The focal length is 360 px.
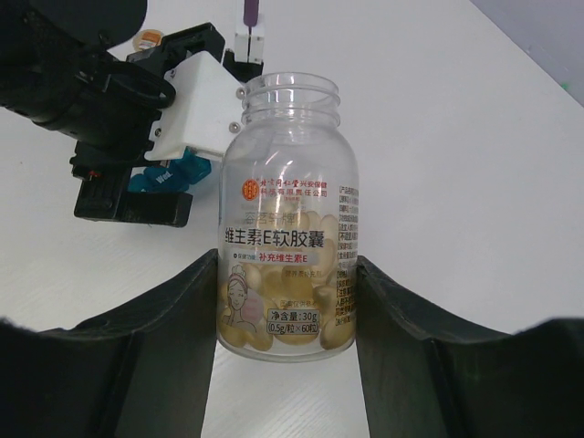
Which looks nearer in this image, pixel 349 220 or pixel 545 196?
pixel 349 220

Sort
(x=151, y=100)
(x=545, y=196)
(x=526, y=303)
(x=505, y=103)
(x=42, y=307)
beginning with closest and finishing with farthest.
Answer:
(x=151, y=100) < (x=42, y=307) < (x=526, y=303) < (x=545, y=196) < (x=505, y=103)

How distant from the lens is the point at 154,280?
336 mm

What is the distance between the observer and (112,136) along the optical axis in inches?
8.51

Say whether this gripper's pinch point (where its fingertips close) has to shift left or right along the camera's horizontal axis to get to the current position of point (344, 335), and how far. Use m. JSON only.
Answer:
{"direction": "right", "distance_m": 0.019}

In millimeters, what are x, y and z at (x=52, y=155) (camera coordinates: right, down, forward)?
(-248, -65, 364)

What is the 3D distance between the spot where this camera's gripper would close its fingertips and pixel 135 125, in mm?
139

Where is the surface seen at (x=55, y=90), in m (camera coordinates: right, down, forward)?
(-0.119, -0.064, 0.177)

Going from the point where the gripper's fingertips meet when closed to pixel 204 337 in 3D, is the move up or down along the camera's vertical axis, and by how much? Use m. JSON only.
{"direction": "down", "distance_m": 0.021}

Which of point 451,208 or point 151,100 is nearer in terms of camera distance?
point 151,100

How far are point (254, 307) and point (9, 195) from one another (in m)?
0.361

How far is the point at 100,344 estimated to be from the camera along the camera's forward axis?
0.187 feet

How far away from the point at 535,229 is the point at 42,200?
0.521 m

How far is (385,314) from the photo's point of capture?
88mm

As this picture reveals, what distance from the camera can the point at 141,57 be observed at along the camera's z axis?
0.903 ft

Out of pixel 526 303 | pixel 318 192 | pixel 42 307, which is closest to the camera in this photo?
pixel 318 192

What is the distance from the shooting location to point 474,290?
366 millimetres

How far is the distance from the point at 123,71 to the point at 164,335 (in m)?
0.170

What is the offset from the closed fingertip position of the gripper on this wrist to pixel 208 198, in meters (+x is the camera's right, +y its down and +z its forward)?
(-0.084, -0.039, 0.218)

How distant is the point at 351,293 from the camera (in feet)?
0.398

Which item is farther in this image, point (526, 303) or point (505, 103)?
point (505, 103)

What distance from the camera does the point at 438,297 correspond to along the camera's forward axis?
0.359 m

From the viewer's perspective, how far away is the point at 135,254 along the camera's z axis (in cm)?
34.2

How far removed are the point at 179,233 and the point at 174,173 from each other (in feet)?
0.192

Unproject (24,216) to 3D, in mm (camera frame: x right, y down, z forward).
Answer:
(-260, -2, 342)

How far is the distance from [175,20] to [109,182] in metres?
0.294

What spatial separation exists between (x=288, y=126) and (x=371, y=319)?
65 millimetres
